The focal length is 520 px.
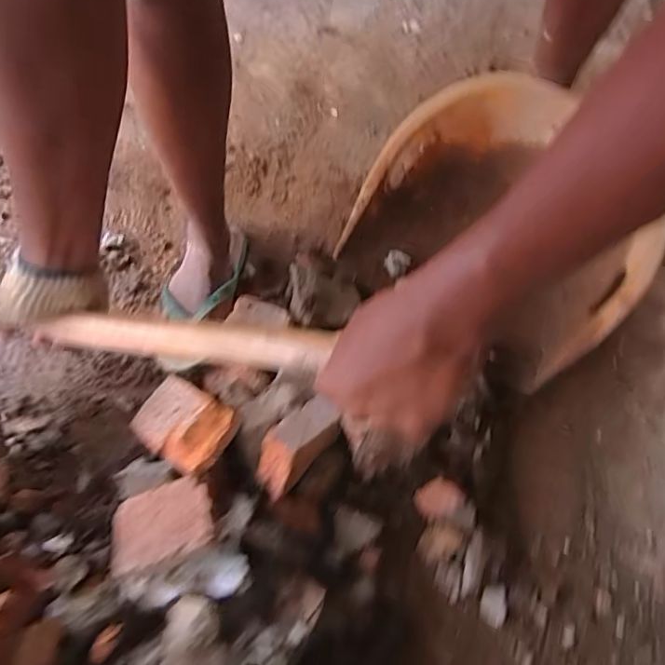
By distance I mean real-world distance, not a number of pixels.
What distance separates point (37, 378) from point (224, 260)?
34.2 cm

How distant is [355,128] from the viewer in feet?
3.18

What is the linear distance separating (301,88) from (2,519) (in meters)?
0.89

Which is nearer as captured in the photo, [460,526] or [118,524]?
[118,524]

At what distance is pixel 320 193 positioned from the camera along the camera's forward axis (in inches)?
36.29

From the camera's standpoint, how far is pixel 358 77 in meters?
1.02

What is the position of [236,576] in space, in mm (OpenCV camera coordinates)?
(-107, 273, 576)

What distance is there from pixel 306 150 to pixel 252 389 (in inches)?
19.62

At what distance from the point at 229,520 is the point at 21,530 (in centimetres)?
30.4

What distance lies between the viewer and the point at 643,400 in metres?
0.76

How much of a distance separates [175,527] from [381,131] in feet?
2.46

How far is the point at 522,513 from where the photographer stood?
2.322 feet

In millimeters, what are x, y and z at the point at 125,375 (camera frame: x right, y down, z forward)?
(-316, 66, 790)

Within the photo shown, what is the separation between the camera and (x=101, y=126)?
39.7cm

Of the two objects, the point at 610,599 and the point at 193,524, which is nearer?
the point at 193,524

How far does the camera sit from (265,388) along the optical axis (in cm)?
68.7

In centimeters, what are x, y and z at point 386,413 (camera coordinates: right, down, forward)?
(3.6, 5.3, 33.7)

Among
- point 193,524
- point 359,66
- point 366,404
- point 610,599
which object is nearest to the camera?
point 366,404

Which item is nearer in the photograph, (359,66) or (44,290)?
(44,290)

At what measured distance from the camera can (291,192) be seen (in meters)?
0.93

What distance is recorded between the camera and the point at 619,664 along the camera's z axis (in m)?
0.63

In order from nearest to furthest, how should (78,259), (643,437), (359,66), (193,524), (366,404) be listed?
(366,404)
(78,259)
(193,524)
(643,437)
(359,66)

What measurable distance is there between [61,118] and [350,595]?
60.0 cm
